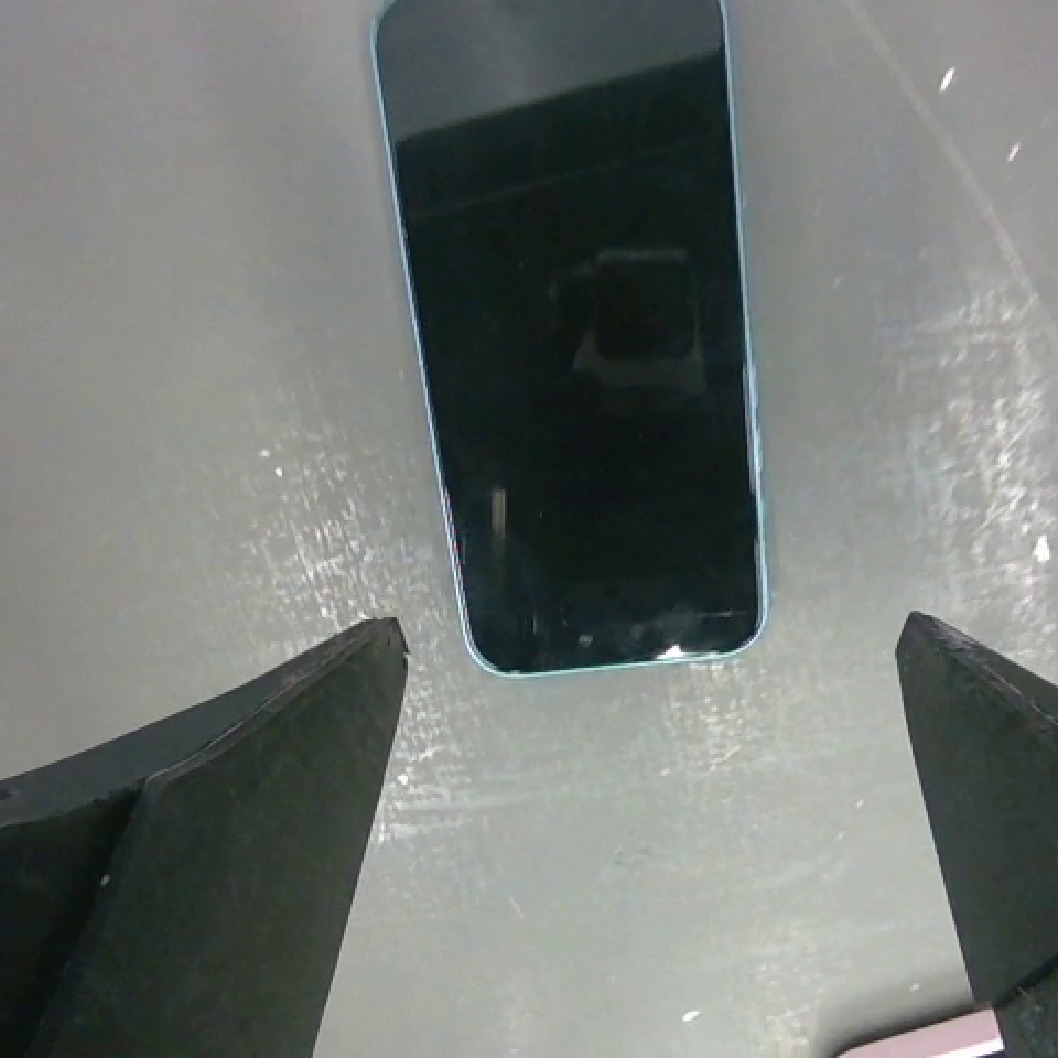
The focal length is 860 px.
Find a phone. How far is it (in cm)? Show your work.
Position in the image: (565, 159)
Opposite edges: (418, 341), (745, 315)
Size in pixels = √((745 - 418)² + (341 - 315)²) = 328 px
Actual size ≈ 7.3 cm
Distance from the camera = focal length · actual size / size in pixels = 860 · 7.3 / 328 = 19.1 cm
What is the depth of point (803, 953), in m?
0.23
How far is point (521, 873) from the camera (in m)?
0.23
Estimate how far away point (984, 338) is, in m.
0.19
